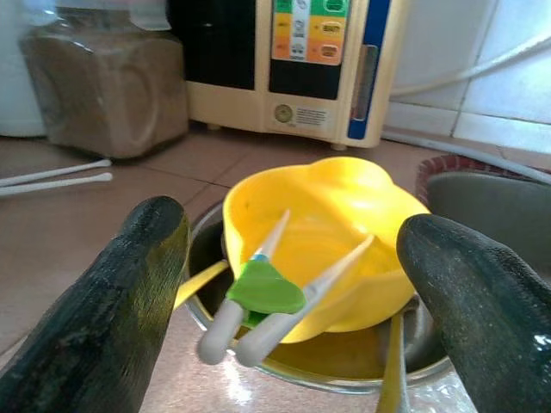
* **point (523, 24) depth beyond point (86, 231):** 6.1 in
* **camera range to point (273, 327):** 3.9 in
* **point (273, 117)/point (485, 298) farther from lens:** point (273, 117)
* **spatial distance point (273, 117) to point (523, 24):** 12.5 in
